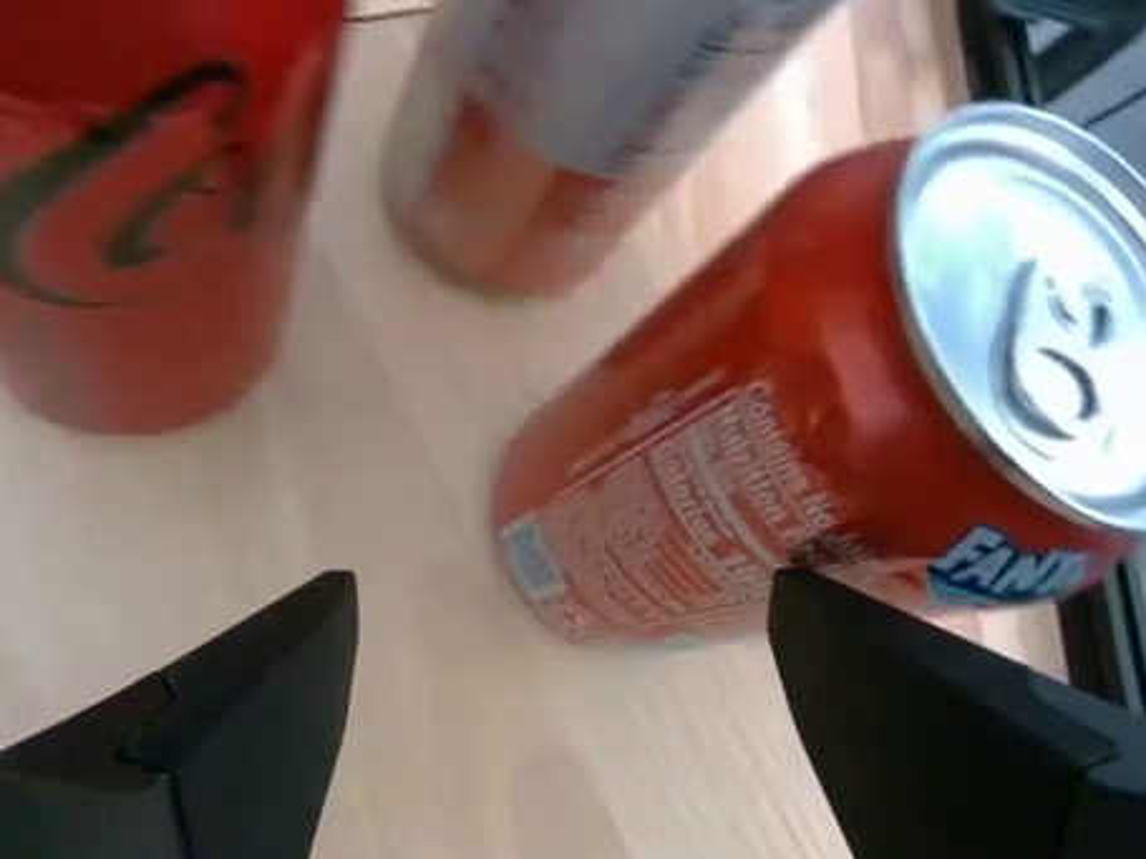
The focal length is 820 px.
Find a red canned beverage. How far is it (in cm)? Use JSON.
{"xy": [920, 404], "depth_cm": 9.2}
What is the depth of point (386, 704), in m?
0.174
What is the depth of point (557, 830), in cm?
17.8
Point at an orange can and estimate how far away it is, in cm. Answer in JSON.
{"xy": [573, 91], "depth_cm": 14.0}
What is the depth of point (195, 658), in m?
0.078
